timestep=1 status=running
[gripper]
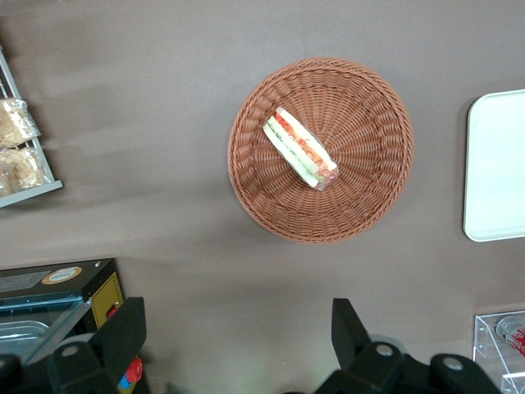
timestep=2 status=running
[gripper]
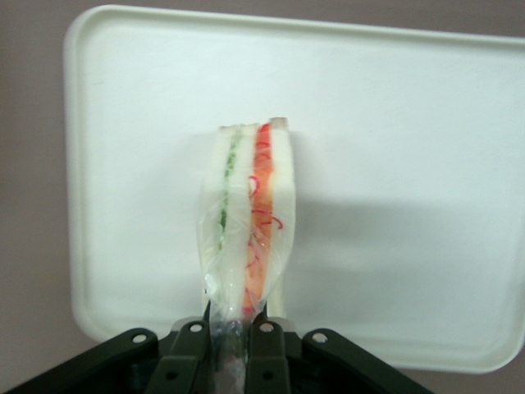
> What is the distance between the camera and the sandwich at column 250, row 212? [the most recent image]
5.6 in
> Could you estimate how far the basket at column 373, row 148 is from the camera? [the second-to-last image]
21.3 in
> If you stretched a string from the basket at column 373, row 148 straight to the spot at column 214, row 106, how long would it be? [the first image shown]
11.0 in
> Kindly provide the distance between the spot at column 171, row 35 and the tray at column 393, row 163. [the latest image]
7.7 in
